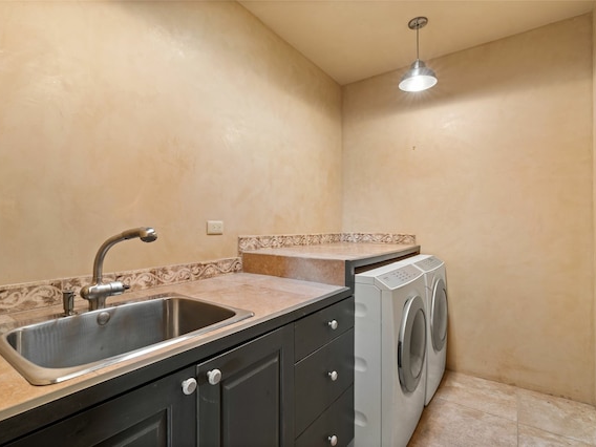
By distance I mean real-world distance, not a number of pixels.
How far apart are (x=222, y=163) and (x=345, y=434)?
63.2 inches

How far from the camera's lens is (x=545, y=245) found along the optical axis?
7.40 feet

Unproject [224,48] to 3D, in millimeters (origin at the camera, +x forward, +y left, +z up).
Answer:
(1871, 462, 1086)

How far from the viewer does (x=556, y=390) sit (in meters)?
2.22

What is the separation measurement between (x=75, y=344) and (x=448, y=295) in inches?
101

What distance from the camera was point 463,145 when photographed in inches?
100.0

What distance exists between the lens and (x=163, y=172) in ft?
5.03

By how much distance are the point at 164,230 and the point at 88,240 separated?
0.34 metres

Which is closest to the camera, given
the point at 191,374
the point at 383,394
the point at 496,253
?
the point at 191,374

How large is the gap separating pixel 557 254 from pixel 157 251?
2.65 metres

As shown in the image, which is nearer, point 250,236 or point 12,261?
point 12,261

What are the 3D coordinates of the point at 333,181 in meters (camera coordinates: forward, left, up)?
(3.03, -0.35, 0.42)

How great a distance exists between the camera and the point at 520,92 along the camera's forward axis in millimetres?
2343

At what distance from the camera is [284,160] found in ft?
7.83

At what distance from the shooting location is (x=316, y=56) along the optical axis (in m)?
2.64

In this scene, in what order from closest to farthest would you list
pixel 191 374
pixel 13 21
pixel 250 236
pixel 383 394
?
pixel 191 374 < pixel 13 21 < pixel 383 394 < pixel 250 236

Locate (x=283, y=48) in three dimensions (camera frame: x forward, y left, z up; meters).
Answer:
(2.40, 0.12, 1.38)

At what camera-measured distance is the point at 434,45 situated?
2496mm

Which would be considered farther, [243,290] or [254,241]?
[254,241]

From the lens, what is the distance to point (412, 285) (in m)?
1.71

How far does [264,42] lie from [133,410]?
2.32m

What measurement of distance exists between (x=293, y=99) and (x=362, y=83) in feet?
3.18

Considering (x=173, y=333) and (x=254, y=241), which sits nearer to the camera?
(x=173, y=333)
